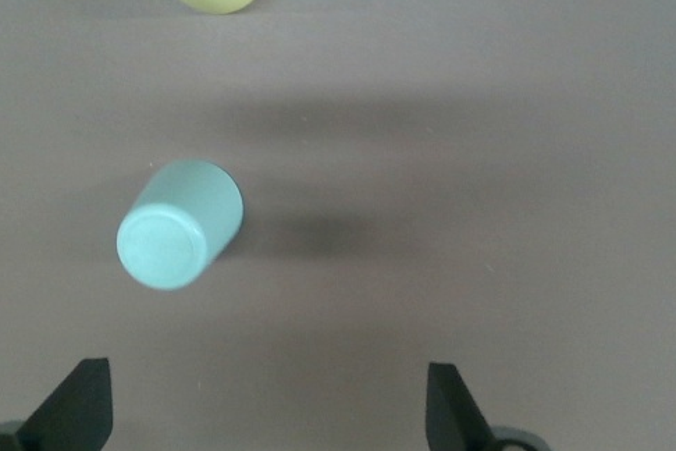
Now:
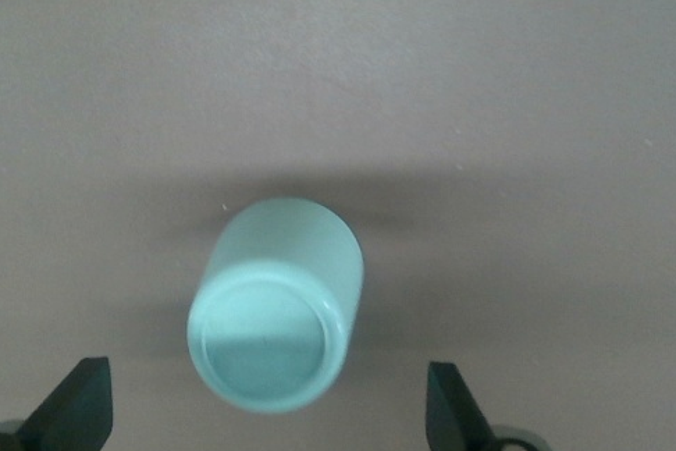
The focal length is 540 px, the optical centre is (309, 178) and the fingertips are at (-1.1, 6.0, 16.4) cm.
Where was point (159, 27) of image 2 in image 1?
[104, 42]
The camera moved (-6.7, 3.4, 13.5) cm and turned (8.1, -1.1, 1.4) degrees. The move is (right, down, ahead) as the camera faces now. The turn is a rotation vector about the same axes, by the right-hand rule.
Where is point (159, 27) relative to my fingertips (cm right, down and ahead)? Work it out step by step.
Same point in image 1: (104, 42)
Lens distortion: small
Without the rotation = (104, 42) rotated by (-8.1, 1.1, -1.4) degrees = (118, 126)
Parallax in y = 126 - 27 = 99 px
Pixels from centre = 126 - 178 = -52 px
Depth = (focal length * move down - pixels from centre * move ahead) / parallax = (540 * 3.4 - (-52) * 13.5) / 99 = (1836 - (-702)) / 99 = 2538 / 99 = 25.6 cm
Right of the camera = (x - centre x) * depth / focal length = (159 - 309) * 25.6 / 540 = -7.1 cm
Down from the camera = (y - centre y) * depth / focal length = (27 - 178) * 25.6 / 540 = -7.2 cm
Offset = (right, down, depth) - fingertips = (-7.1, -7.2, 25.6) - (-1.1, 6.0, 16.4) = (-6.0, -13.2, 9.2) cm
Between the fingers? no
